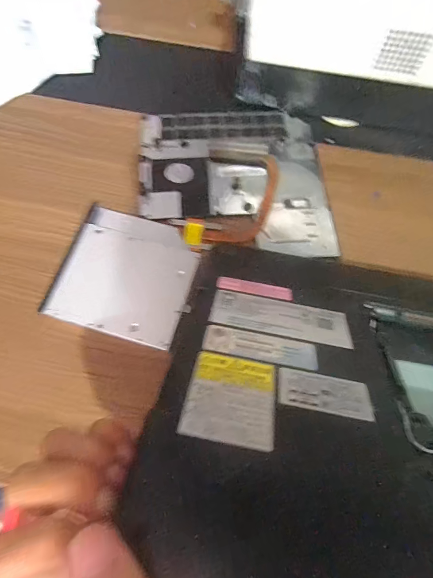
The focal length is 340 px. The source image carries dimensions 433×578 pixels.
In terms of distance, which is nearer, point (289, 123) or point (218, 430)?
point (218, 430)

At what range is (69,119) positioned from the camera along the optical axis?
431 millimetres

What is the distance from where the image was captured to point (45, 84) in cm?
46.0

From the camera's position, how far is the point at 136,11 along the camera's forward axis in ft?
1.71

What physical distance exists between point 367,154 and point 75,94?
401 millimetres

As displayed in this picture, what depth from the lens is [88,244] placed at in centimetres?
34.7

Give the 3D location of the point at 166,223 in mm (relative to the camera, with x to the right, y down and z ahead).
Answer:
(-54, -70, 365)

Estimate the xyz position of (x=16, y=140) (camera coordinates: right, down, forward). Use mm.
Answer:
(-250, -185, 423)

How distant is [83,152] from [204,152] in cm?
15.0

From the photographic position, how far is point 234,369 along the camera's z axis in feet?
0.64

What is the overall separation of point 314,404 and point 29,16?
2.063 ft

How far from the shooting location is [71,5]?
0.49 meters

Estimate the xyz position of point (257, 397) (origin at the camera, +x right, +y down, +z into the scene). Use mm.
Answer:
(22, 58, 182)

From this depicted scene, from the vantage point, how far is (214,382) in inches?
7.33

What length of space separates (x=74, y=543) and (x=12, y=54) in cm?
58.2

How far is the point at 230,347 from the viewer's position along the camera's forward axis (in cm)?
21.0

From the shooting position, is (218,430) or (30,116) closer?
(218,430)

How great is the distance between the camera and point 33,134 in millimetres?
427

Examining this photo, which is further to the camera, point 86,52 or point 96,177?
point 86,52

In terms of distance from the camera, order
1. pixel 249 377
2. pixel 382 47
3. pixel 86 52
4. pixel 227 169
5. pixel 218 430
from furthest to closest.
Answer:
pixel 86 52, pixel 227 169, pixel 382 47, pixel 249 377, pixel 218 430

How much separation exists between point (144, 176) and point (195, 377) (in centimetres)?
27.9

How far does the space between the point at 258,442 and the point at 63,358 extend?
22.2 centimetres

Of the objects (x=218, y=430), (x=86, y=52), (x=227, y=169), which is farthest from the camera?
(x=86, y=52)
